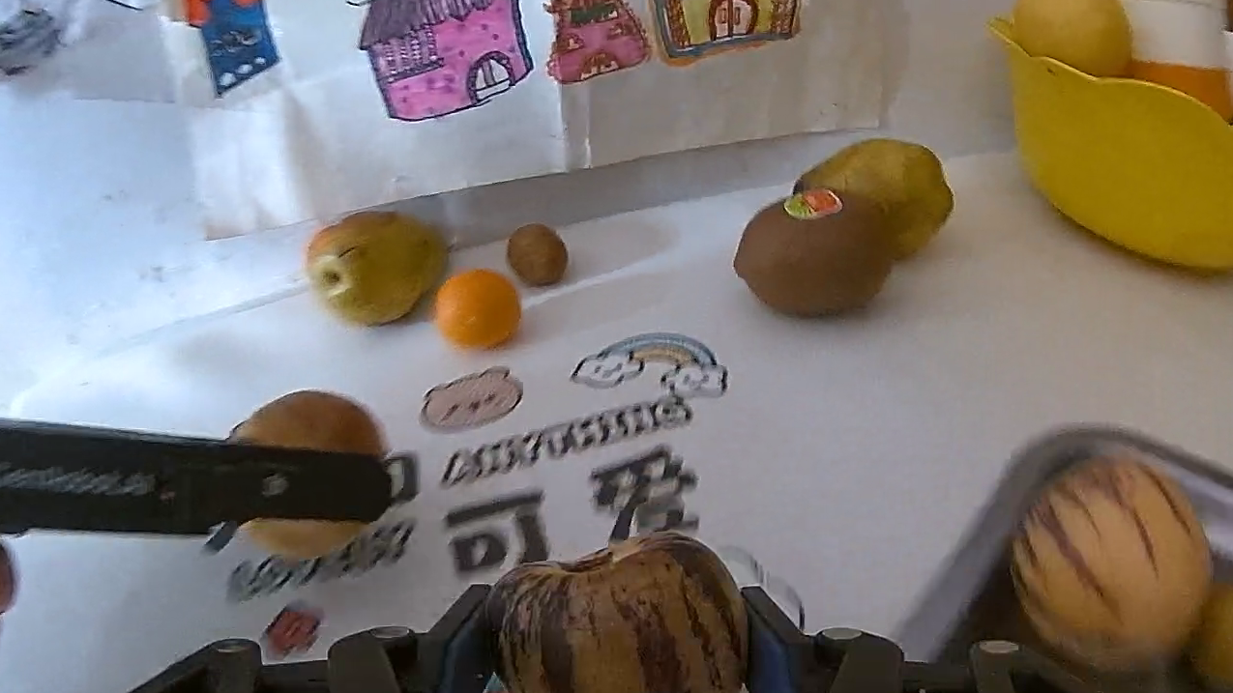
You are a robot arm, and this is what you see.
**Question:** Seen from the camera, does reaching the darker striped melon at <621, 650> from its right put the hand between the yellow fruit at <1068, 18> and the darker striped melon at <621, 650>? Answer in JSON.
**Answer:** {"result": "yes"}

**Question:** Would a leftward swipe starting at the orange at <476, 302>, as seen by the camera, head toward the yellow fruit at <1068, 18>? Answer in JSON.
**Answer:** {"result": "no"}

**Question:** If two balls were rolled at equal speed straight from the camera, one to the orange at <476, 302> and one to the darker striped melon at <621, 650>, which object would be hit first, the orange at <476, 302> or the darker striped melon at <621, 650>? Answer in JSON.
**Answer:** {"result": "the darker striped melon"}

